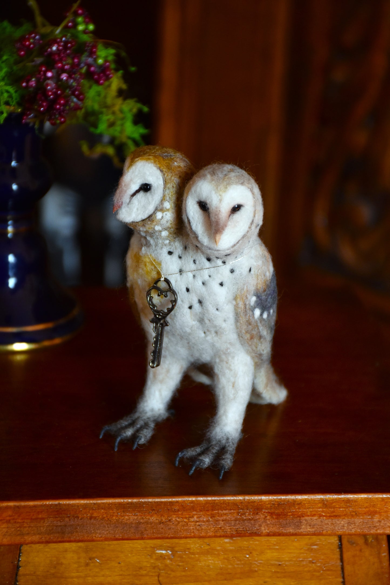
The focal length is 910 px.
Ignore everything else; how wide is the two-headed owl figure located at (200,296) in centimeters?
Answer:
6.4 centimeters
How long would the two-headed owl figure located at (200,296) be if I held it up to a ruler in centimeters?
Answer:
14.6 centimeters
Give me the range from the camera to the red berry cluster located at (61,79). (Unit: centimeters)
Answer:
45.0 centimeters
